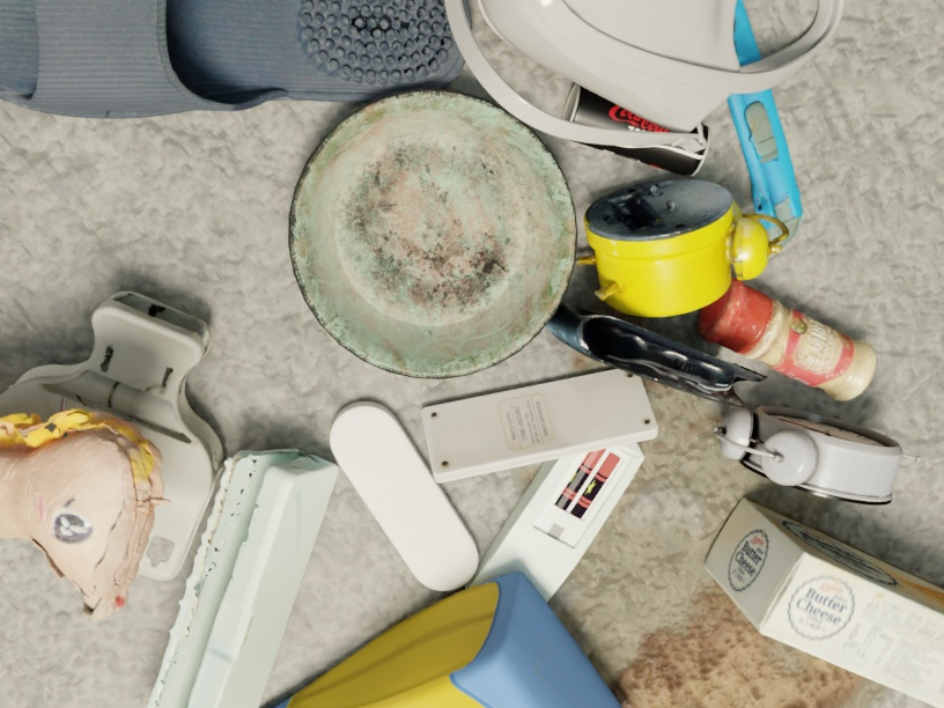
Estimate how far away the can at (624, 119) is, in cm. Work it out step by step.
Edge pixels: (565, 112), (706, 154)
Physical size parallel to the image plane ≈ 8.3 cm
Size in the image = sqrt((706 - 565)^2 + (154 - 112)^2) = 147 px
Focal length ≈ 1060 px
Distance from the camera = focal length * physical size / size in the image = 1060 * 8.3 / 147 = 59.9 cm
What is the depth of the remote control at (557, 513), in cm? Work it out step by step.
Edge pixels: (637, 444), (541, 594)
Physical size parallel to the image plane ≈ 11.2 cm
Size in the image = sqrt((637 - 541)^2 + (594 - 444)^2) = 178 px
Distance from the camera = focal length * physical size / size in the image = 1060 * 11.2 / 178 = 66.7 cm
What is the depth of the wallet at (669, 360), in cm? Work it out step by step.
Edge pixels: (559, 306), (759, 381)
Physical size parallel to the image plane ≈ 12.3 cm
Size in the image = sqrt((759 - 559)^2 + (381 - 306)^2) = 214 px
Distance from the camera = focal length * physical size / size in the image = 1060 * 12.3 / 214 = 60.9 cm
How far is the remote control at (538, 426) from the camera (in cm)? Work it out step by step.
Edge pixels: (425, 445), (649, 399)
Physical size parallel to the image plane ≈ 13.7 cm
Size in the image = sqrt((649 - 425)^2 + (445 - 399)^2) = 229 px
Distance from the camera = focal length * physical size / size in the image = 1060 * 13.7 / 229 = 63.4 cm
